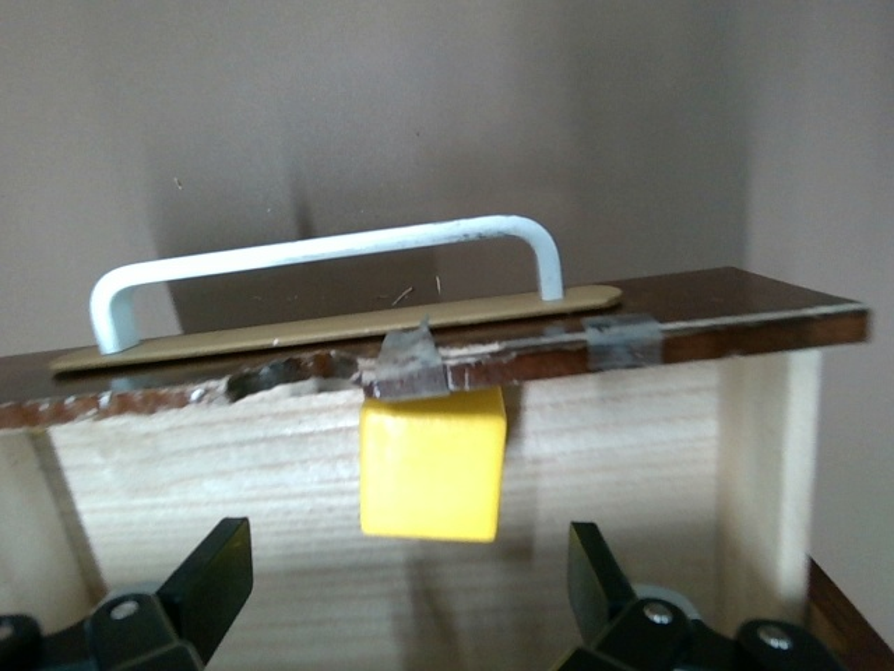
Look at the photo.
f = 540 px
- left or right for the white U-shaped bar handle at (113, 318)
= left
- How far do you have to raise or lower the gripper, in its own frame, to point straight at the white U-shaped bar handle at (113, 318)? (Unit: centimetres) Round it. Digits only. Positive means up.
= 6
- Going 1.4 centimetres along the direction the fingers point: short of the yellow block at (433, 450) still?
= Yes
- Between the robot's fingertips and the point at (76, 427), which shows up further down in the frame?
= The robot's fingertips
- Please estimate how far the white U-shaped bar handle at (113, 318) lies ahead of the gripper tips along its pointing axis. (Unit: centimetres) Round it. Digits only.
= 4
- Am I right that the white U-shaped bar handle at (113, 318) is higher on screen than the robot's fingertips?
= Yes
